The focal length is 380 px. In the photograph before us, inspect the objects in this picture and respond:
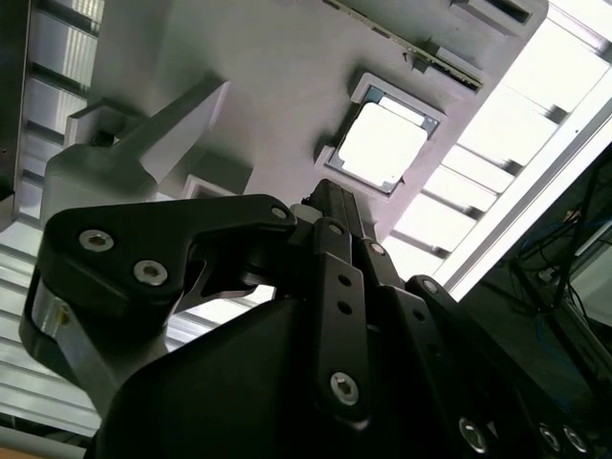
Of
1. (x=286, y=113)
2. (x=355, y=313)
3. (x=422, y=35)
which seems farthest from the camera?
(x=286, y=113)

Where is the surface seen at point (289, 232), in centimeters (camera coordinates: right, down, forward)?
(-0.5, 0.2, 11.7)

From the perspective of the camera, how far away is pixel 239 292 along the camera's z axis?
0.112 m

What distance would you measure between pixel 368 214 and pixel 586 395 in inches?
78.49

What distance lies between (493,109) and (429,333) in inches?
7.60

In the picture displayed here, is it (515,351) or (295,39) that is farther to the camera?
(515,351)

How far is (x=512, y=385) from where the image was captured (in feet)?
0.292

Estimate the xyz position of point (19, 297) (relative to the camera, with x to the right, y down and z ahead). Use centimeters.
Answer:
(-25.4, 6.4, 33.3)

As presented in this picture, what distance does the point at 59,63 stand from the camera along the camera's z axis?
0.750 feet

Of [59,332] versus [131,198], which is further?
[131,198]

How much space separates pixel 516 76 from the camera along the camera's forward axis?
0.222 meters

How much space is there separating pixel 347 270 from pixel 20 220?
0.978ft

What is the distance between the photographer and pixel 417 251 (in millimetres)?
293

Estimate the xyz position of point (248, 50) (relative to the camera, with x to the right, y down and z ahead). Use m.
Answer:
(-0.032, -0.101, 0.215)

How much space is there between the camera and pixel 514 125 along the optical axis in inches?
9.36

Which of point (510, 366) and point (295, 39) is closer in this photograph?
point (510, 366)

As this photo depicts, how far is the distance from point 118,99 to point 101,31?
0.126 ft

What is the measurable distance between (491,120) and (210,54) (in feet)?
0.578

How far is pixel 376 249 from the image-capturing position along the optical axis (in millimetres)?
133

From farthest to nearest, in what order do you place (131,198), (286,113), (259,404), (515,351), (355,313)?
(515,351)
(286,113)
(131,198)
(355,313)
(259,404)

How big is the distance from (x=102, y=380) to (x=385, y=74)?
209mm

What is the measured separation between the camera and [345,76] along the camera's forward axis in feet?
0.725

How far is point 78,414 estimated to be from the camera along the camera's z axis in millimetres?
430
